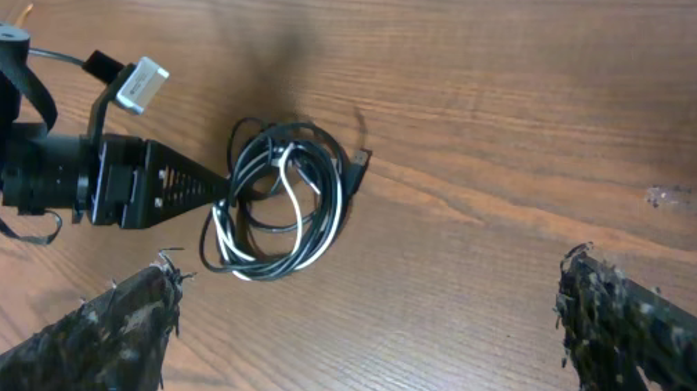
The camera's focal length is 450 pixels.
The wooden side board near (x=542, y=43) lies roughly 0.330 m from the fingertips.
